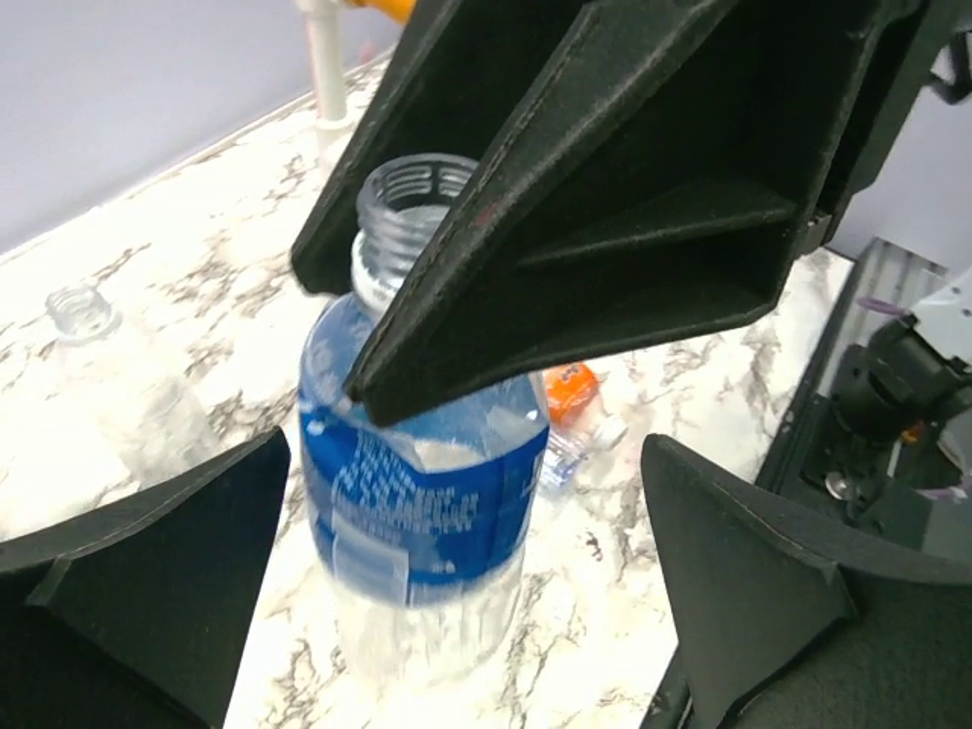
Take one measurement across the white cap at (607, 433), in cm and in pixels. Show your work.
Physical span ≈ 3.1 cm
Edges: (596, 445), (622, 420)
Apparent span = √((622 - 596)² + (445 - 420)²) = 36 px
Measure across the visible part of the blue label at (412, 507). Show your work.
Physical span ≈ 5.5 cm
Edges: (308, 492), (526, 524)
Apparent span = √((526 - 308)² + (524 - 492)²) = 220 px
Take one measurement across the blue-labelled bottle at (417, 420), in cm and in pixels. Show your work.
Physical span ≈ 5.5 cm
Edges: (302, 428), (546, 412)
Apparent span = √((546 - 302)² + (428 - 412)²) = 245 px
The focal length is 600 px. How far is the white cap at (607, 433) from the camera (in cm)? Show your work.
Distance = focal length × physical span / apparent span = 600 × 3.1 / 36 = 51.7 cm
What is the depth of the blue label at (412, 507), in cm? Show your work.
Distance = focal length × physical span / apparent span = 600 × 5.5 / 220 = 15.0 cm
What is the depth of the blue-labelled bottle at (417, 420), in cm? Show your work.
Distance = focal length × physical span / apparent span = 600 × 5.5 / 245 = 13.5 cm
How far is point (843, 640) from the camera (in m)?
0.066
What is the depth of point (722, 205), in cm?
10.2
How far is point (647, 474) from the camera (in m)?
0.145
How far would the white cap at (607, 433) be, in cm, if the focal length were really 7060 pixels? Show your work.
Distance = focal length × physical span / apparent span = 7060 × 3.1 / 36 = 607.9 cm
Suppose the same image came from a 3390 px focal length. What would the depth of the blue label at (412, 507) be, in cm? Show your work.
Distance = focal length × physical span / apparent span = 3390 × 5.5 / 220 = 84.8 cm
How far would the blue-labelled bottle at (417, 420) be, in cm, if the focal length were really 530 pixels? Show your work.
Distance = focal length × physical span / apparent span = 530 × 5.5 / 245 = 11.9 cm
